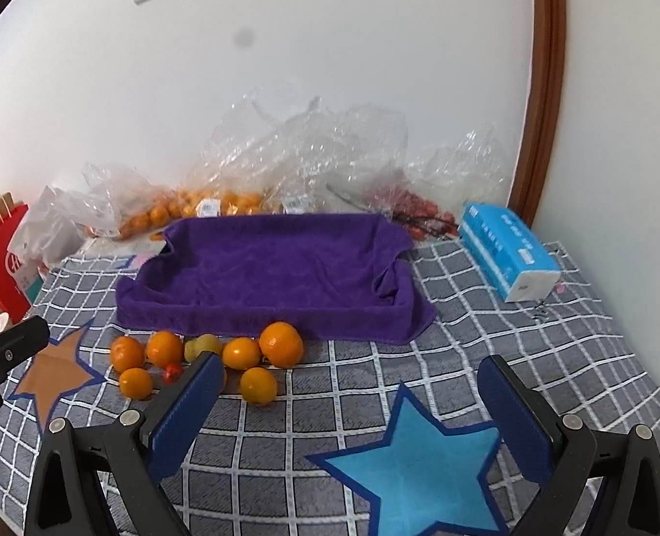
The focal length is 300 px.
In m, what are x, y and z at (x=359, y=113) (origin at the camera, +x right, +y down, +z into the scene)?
(0.035, -0.195, 0.343)

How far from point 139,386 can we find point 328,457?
18.6cm

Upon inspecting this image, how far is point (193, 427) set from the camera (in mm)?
80

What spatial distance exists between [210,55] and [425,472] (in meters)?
0.673

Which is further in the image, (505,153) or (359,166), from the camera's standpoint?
(505,153)

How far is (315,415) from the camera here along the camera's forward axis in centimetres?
23.4

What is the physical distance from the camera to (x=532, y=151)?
1.636 ft

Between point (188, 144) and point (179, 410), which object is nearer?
point (179, 410)

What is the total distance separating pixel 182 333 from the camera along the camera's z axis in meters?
0.302

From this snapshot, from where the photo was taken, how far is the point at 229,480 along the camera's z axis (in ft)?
0.586

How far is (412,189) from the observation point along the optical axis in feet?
1.703

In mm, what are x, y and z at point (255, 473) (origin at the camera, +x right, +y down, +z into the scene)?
(-60, 156, 185)

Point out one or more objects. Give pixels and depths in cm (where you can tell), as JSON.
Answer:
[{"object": "purple towel", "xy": [272, 274], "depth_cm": 38.5}, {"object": "blue tissue pack", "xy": [510, 250], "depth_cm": 32.3}, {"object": "small red fruit", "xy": [173, 373]}]

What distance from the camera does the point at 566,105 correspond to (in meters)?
0.390

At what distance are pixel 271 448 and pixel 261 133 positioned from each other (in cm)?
46.3

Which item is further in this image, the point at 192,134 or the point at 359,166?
the point at 192,134

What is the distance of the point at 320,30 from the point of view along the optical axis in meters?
0.410

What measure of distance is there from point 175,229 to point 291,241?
0.622ft
